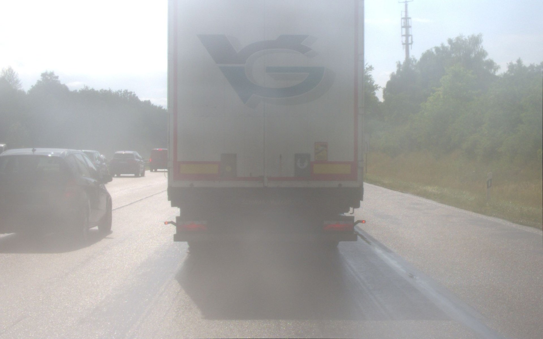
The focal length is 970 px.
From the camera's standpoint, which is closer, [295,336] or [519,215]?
[295,336]

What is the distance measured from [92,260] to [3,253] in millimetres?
2011

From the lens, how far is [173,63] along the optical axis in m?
12.7

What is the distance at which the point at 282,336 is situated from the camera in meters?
8.09

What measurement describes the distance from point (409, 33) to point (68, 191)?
20.0 ft

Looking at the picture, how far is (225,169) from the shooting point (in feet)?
40.3

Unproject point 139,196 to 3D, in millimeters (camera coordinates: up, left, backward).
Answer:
(-384, 1640, -12203)

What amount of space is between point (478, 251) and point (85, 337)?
8.61 m

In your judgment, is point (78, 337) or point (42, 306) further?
point (42, 306)

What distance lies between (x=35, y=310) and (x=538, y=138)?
1675 inches

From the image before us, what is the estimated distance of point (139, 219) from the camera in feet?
39.8

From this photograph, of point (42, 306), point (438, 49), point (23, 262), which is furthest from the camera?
point (23, 262)

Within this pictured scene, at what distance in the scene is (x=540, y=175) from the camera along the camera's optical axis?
4351cm

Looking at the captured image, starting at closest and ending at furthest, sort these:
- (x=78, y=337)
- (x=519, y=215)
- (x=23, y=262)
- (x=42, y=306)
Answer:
(x=78, y=337)
(x=42, y=306)
(x=23, y=262)
(x=519, y=215)

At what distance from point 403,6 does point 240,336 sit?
574 cm

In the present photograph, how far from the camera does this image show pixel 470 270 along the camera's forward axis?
12.6 metres

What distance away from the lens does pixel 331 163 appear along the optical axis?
486 inches

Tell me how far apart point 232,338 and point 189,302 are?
6.29 feet

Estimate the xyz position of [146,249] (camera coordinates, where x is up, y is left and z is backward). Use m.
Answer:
(-1.04, 1.54, -12.13)

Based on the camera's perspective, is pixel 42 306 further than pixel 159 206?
No

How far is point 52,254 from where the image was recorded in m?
14.8

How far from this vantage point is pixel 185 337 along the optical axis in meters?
7.83

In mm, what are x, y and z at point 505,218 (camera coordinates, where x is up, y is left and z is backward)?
(-1217, -5531, -22726)
